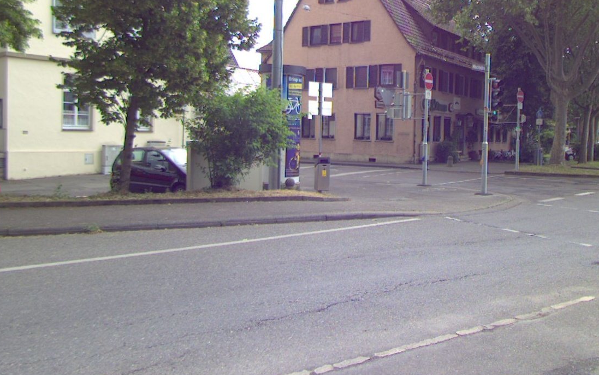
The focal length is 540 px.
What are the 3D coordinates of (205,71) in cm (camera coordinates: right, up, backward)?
(-202, 243, -1179)

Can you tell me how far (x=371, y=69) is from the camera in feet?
108

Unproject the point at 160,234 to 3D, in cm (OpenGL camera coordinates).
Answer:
(-201, -65, -825)

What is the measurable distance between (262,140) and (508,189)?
8800 mm

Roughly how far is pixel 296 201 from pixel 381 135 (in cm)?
2285

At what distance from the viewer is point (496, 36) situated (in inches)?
1355

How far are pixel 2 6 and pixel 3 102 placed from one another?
9523 millimetres

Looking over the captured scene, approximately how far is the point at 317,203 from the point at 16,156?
15732 mm

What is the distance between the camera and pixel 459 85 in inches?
1467

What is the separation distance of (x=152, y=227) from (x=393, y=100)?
1283 centimetres

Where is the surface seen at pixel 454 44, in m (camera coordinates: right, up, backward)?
(11.39, 10.14, -38.08)

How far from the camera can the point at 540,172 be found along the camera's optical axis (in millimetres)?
24291

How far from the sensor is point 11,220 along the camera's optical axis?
8.59 m

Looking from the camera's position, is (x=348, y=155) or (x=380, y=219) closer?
(x=380, y=219)

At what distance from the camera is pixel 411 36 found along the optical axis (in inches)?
1270

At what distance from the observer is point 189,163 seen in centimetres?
1383

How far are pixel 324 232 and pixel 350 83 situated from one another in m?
26.6

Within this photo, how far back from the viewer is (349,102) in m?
34.3

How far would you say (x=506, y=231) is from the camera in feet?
29.0

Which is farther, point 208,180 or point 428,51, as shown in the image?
point 428,51

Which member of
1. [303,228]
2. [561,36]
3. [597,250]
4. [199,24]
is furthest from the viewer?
[561,36]

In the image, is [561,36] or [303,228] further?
[561,36]

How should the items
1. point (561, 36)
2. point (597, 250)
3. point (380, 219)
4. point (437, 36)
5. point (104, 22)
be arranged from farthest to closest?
point (437, 36)
point (561, 36)
point (104, 22)
point (380, 219)
point (597, 250)
